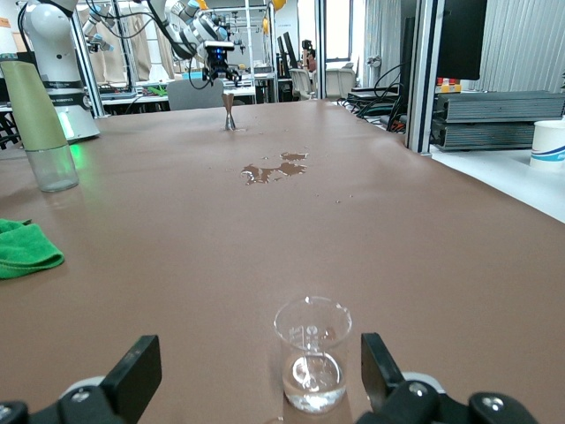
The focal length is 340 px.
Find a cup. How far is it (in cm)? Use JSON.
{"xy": [311, 382], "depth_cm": 23.6}
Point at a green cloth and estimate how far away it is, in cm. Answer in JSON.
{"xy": [26, 251], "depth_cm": 42.4}
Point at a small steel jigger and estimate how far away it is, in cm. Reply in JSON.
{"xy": [228, 97], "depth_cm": 114.2}
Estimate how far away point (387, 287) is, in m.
0.34
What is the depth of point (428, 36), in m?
0.66
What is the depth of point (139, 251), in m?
0.44
